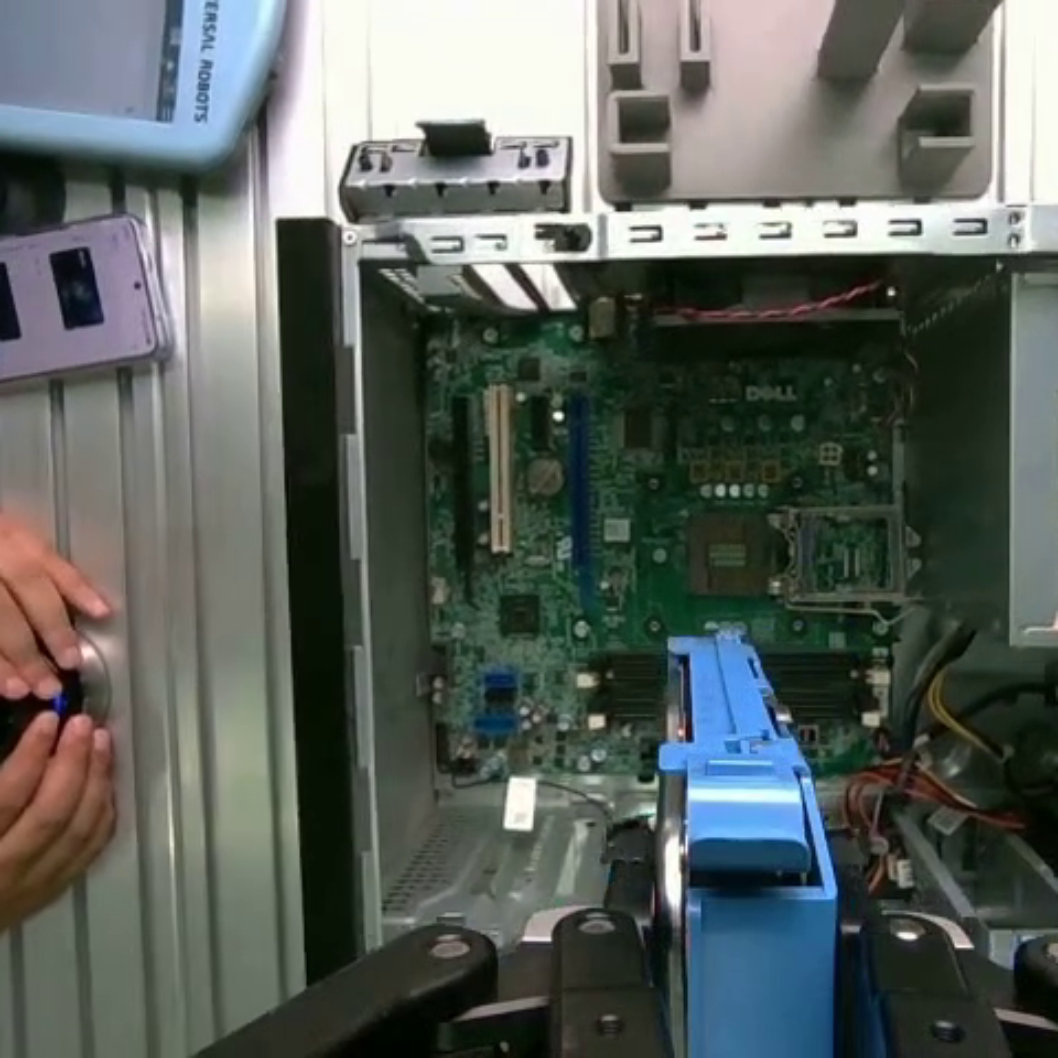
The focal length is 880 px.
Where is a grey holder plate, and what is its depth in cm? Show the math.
Pixel: (717, 111)
Opposite edges: (602, 101), (992, 101)
Size in the image = 992 - 602 = 390 px
Real size ≈ 20.6 cm
Depth = focal length · real size / size in the image = 880 · 20.6 / 390 = 46.5 cm
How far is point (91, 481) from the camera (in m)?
0.485
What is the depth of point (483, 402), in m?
0.457
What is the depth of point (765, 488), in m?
0.449
